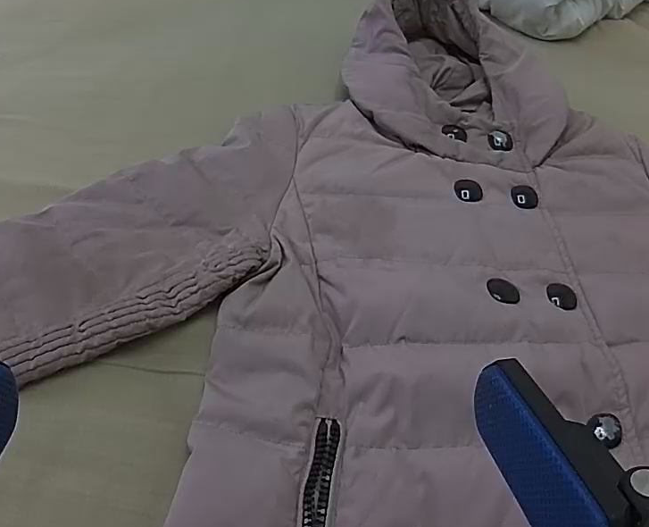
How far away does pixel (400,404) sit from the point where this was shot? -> Roughly 32.6 centimetres.
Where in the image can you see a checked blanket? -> Not in the image.
